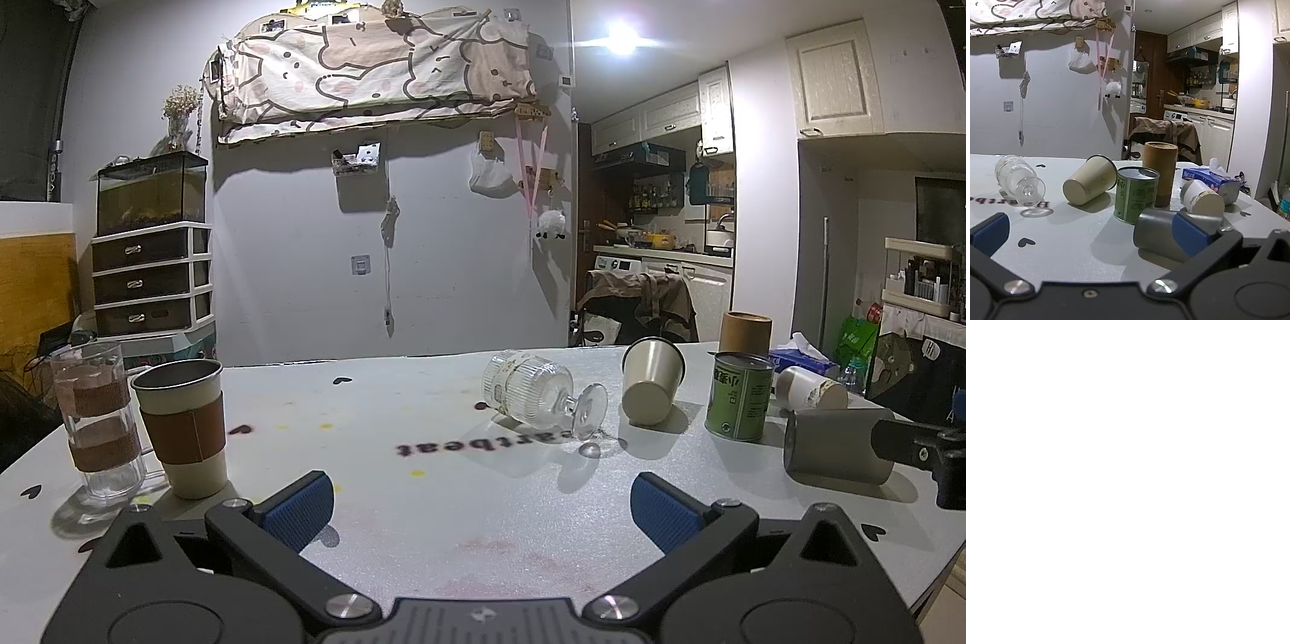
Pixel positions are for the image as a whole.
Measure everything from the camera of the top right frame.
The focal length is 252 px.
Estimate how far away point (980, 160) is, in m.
0.71
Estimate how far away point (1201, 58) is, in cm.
273.3
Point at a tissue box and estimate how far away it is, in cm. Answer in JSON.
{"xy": [1209, 176], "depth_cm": 49.4}
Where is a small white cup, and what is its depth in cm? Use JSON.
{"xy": [1202, 196], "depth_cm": 38.7}
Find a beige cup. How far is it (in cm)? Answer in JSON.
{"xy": [1090, 179], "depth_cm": 46.9}
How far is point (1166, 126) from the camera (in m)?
1.39
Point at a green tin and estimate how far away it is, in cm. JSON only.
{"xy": [1137, 194], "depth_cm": 39.9}
